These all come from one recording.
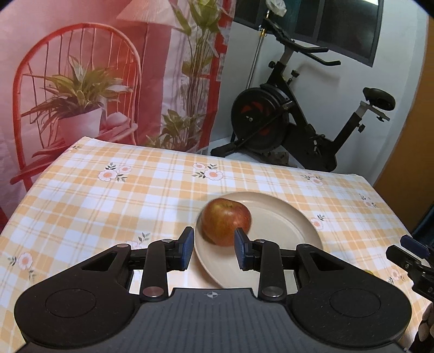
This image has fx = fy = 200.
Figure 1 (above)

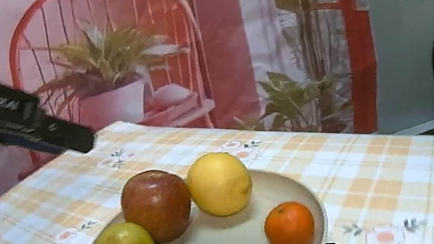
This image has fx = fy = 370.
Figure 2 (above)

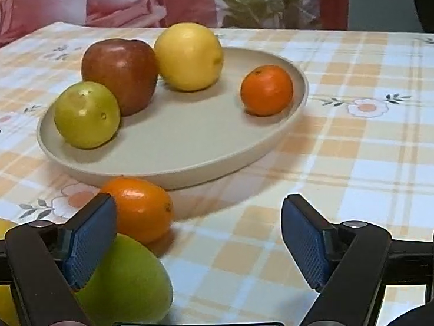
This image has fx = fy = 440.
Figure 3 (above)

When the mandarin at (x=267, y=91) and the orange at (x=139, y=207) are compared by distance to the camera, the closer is the orange.
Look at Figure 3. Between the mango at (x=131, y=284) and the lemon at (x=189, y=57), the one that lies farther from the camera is the lemon.
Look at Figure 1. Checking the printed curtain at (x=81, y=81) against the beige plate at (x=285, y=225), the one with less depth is the beige plate.
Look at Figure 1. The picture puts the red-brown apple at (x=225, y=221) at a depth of 24.4 cm.
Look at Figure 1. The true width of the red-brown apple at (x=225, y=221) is 6.6 cm.
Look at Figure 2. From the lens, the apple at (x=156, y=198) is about 28.9 cm away.
